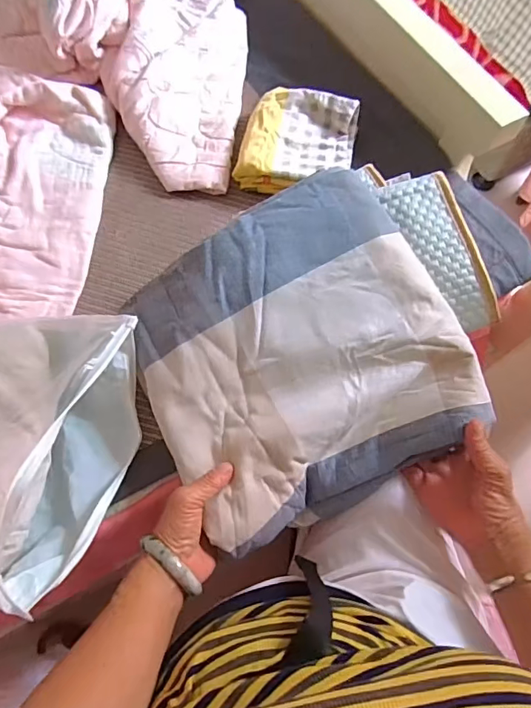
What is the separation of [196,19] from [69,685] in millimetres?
796

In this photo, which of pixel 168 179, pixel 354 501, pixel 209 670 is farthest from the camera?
pixel 168 179

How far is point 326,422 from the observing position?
46.6 cm

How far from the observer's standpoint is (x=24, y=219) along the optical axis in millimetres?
602

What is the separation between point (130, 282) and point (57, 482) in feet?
0.836

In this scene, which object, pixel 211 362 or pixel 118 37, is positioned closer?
pixel 211 362

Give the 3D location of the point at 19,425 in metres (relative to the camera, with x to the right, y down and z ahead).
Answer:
(-0.225, 0.066, 0.425)

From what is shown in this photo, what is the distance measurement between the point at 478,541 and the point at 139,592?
31.2cm

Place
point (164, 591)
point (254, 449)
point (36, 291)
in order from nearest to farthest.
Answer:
1. point (164, 591)
2. point (254, 449)
3. point (36, 291)

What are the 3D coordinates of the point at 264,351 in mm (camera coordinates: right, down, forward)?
(-1, -3, 480)

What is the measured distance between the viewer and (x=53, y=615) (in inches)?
25.11

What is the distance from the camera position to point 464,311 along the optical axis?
1.677 feet

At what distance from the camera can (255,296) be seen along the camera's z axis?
0.480 metres

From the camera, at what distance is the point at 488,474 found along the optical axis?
435 mm

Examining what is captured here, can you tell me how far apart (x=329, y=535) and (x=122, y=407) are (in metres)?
0.270

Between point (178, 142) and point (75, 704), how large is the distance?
0.611 meters

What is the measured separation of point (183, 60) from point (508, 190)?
96.1 centimetres

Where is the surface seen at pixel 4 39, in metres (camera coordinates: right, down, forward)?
(-0.386, -0.465, 0.689)

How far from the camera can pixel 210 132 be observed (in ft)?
2.131

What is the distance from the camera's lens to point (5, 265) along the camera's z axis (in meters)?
0.578

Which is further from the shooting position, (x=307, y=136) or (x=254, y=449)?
(x=307, y=136)

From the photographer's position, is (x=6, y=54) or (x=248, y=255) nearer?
(x=248, y=255)

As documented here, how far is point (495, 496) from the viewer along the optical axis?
1.412 feet
